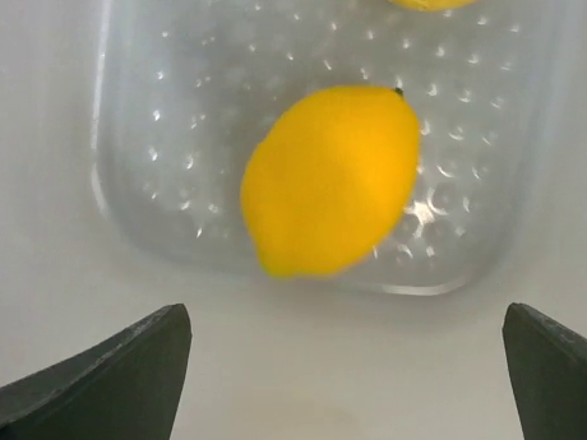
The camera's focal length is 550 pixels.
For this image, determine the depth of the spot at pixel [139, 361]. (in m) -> 0.11 m
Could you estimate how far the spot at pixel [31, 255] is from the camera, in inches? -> 8 in
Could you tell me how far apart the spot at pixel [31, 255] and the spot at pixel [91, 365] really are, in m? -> 0.12 m
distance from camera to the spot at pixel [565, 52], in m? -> 0.26 m
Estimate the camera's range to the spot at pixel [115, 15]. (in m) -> 0.25 m
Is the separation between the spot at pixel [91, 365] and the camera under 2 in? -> No
